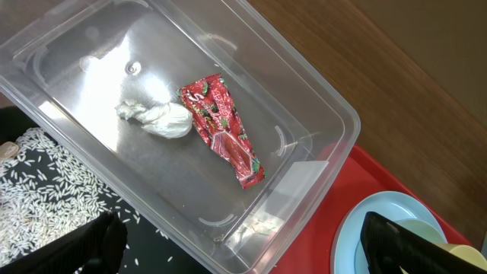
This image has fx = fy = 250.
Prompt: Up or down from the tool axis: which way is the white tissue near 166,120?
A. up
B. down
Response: B.

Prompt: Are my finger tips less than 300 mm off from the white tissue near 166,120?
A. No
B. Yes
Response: B.

